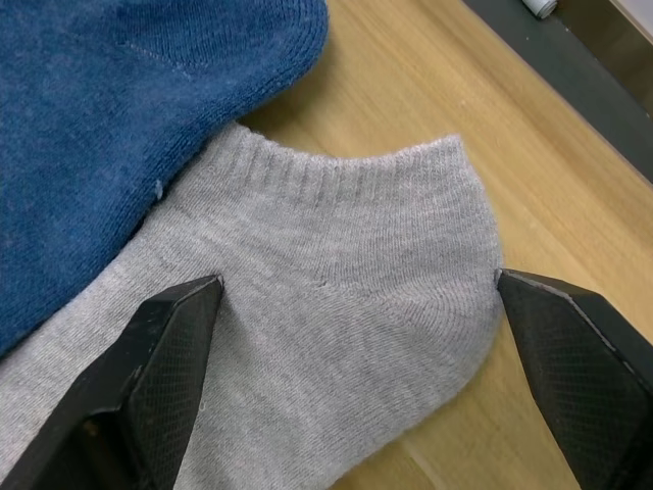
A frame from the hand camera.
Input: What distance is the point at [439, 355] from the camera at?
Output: About 100 millimeters.
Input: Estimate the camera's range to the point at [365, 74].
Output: About 133 millimeters.
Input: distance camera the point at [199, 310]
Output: About 85 millimeters.
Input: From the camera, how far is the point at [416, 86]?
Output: About 134 millimeters.
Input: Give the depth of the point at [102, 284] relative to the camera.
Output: About 103 millimeters.
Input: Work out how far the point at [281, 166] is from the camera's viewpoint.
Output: About 117 millimeters.
